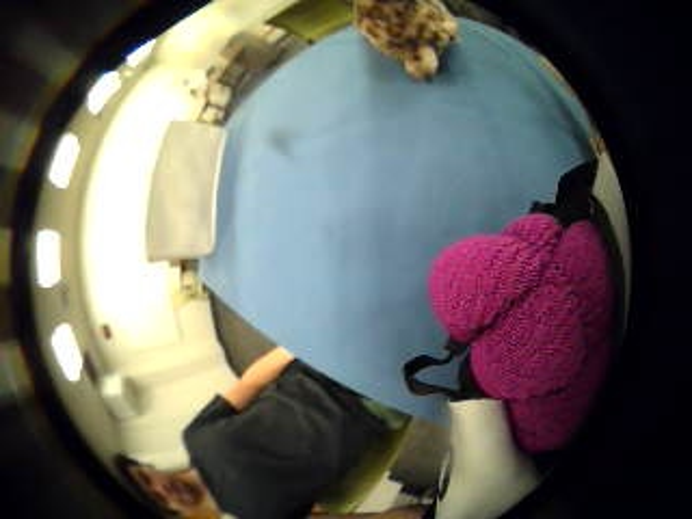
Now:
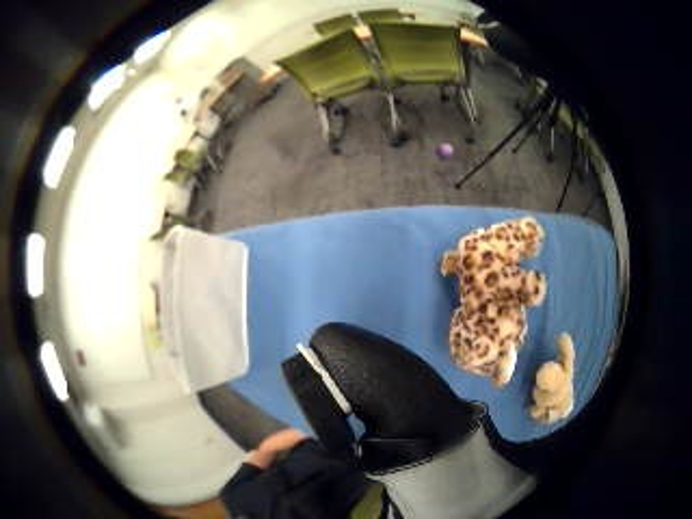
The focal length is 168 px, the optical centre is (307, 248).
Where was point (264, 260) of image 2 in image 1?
[235, 128]
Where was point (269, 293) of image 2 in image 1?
[234, 150]
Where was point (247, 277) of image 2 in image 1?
[222, 154]
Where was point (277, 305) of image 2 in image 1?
[238, 155]
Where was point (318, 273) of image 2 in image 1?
[269, 99]
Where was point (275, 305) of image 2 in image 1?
[236, 156]
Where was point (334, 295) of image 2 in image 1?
[278, 103]
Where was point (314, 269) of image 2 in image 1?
[266, 99]
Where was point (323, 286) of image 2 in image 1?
[271, 105]
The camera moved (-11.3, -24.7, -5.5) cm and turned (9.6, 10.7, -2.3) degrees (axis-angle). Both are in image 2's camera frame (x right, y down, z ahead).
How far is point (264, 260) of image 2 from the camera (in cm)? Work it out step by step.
In image 1: (235, 128)
Lens distortion: too large to triangulate
Estimated depth: about 35.9 cm
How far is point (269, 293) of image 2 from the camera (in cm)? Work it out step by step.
In image 1: (234, 150)
Lens distortion: too large to triangulate
Estimated depth: about 33.9 cm
